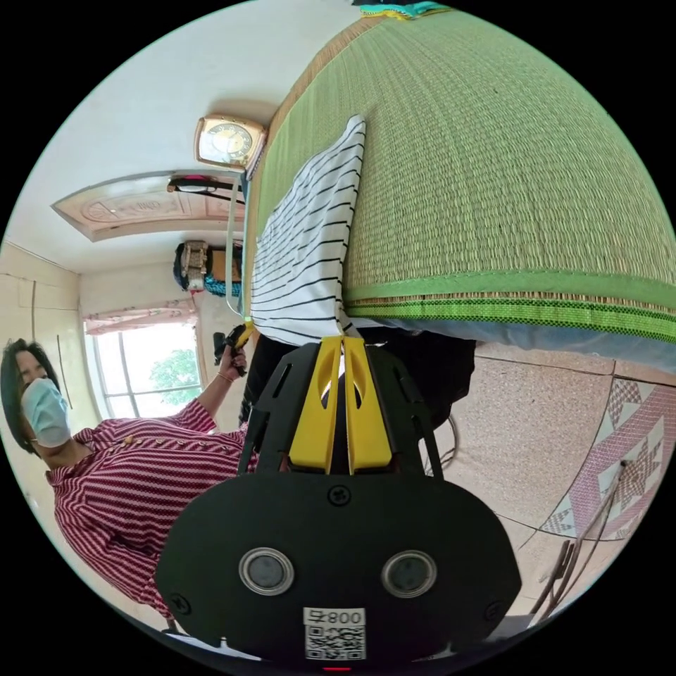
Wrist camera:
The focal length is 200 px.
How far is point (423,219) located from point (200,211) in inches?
About 76.0 inches.

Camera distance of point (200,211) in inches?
About 47.4 inches.

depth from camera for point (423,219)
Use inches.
About 5.0 inches.

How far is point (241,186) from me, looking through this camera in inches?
About 33.1 inches.

